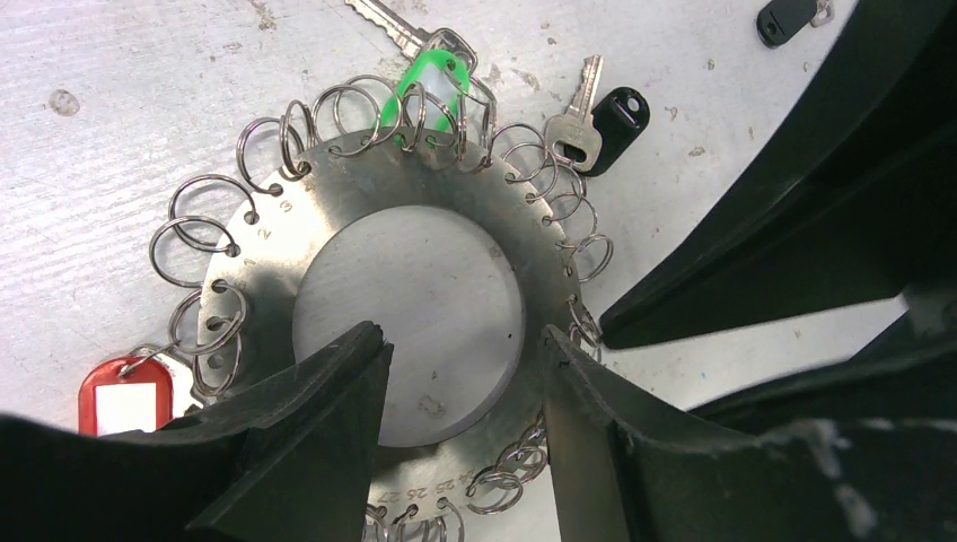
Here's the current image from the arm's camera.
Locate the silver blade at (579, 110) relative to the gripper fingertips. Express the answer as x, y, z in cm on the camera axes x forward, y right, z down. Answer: [5.5, 4.9, -8.7]
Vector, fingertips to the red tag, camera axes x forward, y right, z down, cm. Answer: [-0.9, -9.7, 2.0]
